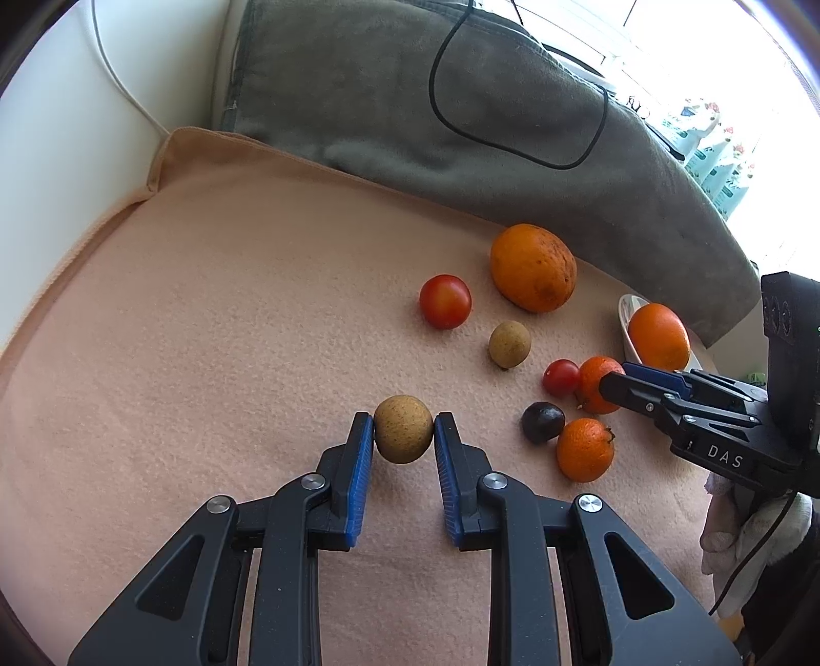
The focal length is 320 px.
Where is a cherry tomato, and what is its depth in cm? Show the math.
Location: (445, 299)
Edges: (433, 277), (457, 325)
Size in pixels = sqrt((457 - 433)^2 + (325 - 277)^2) = 54 px
Real size: about 3.2 cm
Distance from the camera = focal length * real size / size in pixels = 320 * 3.2 / 54 = 19.0 cm
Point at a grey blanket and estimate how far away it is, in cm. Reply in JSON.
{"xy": [328, 82], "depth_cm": 19.8}
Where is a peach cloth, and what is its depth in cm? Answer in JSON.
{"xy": [214, 336], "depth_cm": 13.5}
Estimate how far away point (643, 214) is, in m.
0.240
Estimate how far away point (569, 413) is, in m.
0.182
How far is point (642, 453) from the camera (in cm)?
17.9
